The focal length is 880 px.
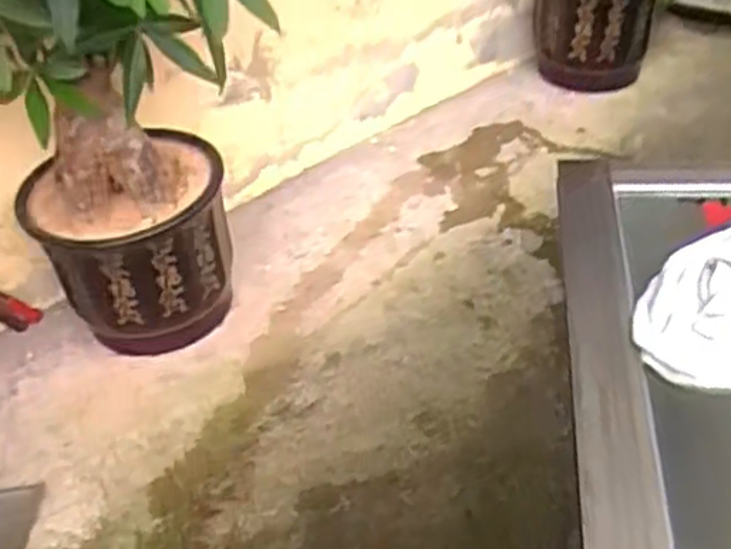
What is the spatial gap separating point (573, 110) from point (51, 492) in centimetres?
141.6

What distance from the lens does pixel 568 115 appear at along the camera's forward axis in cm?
210.3

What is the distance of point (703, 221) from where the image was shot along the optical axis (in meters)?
0.75

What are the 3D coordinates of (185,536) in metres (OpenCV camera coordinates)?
(-0.281, 0.412, 1.405)

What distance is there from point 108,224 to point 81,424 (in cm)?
36.7

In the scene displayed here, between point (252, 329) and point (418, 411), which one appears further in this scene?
point (252, 329)

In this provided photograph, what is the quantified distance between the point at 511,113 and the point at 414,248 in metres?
0.47

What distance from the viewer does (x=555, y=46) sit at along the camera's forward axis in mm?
2081

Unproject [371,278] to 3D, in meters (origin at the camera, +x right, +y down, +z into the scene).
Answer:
(0.014, 0.007, 1.799)

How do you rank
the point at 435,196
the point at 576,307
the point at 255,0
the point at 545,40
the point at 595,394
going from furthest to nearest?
the point at 545,40
the point at 435,196
the point at 255,0
the point at 576,307
the point at 595,394

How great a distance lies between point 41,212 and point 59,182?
7.9 centimetres

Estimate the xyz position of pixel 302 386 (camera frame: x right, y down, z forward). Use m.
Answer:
(-0.113, 0.201, 1.595)

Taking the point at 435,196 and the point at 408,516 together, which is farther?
the point at 435,196

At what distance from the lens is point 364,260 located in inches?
72.51

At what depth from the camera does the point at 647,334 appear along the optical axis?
0.64 meters

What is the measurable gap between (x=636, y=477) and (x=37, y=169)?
1242mm

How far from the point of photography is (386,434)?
4.997 feet

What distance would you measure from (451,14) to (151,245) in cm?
98.6

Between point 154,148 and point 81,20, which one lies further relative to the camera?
point 154,148

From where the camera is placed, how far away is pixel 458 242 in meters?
1.84

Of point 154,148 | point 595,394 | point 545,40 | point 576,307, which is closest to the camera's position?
point 595,394

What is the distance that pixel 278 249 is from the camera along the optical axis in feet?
6.17

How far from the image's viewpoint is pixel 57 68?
132.4 centimetres
